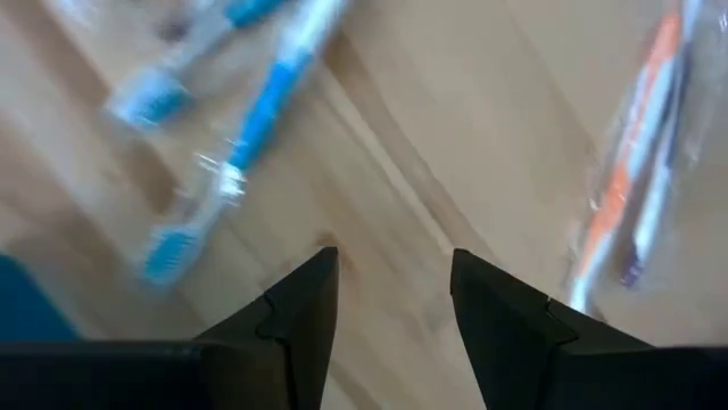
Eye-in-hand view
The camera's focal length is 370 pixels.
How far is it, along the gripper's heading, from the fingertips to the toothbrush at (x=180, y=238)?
About 5.7 cm, forward only.
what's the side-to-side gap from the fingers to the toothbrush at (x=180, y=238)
Best guess: 9.6 cm left.
